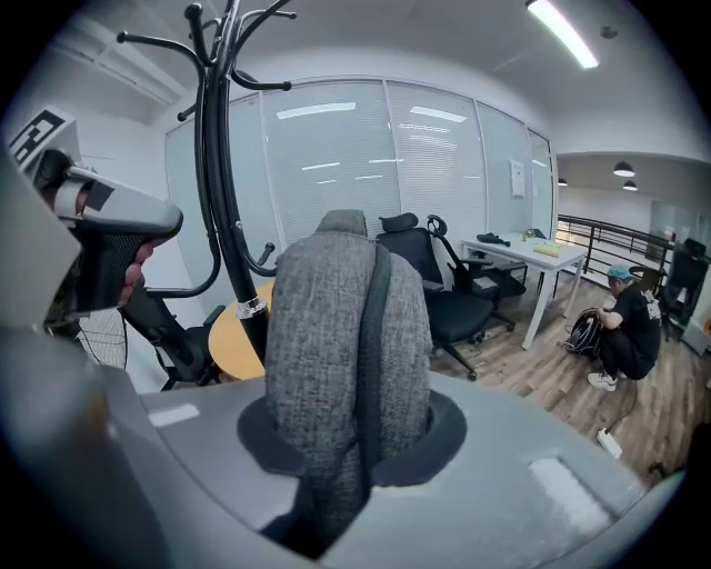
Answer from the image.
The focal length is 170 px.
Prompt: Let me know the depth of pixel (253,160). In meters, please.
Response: 1.02 m, roughly.

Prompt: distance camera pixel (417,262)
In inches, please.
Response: Roughly 48 in.

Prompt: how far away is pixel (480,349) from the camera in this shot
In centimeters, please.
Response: It's roughly 111 cm from the lens.

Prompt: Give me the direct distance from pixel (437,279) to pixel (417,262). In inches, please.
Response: Around 9 in.

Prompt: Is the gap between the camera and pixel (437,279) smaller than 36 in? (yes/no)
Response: no

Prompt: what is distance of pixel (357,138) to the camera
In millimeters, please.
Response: 1097 mm from the camera.

